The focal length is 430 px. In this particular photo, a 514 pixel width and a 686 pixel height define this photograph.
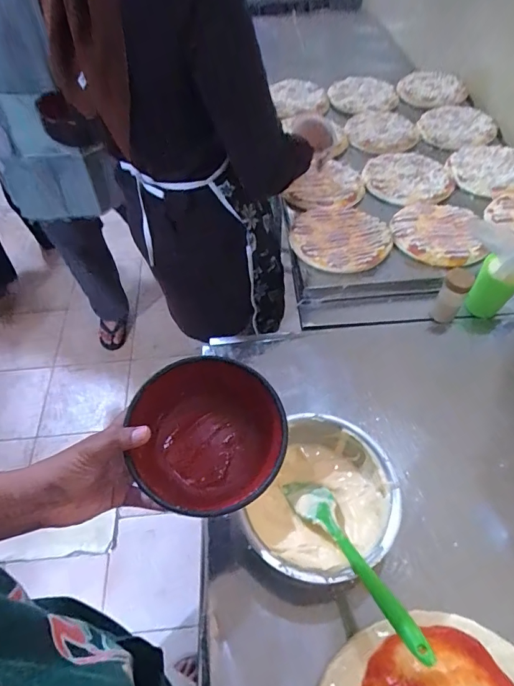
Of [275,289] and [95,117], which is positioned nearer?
[95,117]

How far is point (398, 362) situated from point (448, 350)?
0.329 ft

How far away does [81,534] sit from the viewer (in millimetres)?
1306

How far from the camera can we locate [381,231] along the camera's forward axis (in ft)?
2.954

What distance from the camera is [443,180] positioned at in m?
1.034

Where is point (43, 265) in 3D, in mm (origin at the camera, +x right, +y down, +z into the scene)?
(-1009, -367, 2054)

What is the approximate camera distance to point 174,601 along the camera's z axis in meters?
1.226

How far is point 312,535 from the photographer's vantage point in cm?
53.7

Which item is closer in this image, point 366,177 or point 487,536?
point 487,536

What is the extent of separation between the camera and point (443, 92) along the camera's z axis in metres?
1.305

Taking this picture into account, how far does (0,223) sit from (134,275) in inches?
37.30

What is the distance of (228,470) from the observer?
433mm

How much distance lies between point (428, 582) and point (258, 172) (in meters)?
0.760

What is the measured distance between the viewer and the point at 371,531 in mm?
505

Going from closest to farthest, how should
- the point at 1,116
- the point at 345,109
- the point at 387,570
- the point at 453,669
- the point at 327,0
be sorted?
1. the point at 453,669
2. the point at 387,570
3. the point at 1,116
4. the point at 345,109
5. the point at 327,0

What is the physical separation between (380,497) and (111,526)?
40.94 inches

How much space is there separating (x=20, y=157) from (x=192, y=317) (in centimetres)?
69.0

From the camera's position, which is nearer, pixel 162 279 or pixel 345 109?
pixel 162 279

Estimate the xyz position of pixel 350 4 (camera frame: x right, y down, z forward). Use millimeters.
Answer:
(477, -1727, 2211)

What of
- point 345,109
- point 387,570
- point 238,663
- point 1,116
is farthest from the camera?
point 345,109

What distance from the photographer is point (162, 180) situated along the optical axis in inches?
29.52

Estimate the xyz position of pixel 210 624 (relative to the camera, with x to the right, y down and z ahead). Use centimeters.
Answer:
(-5.4, 32.8, 50.6)

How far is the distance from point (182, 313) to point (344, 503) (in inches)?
21.37
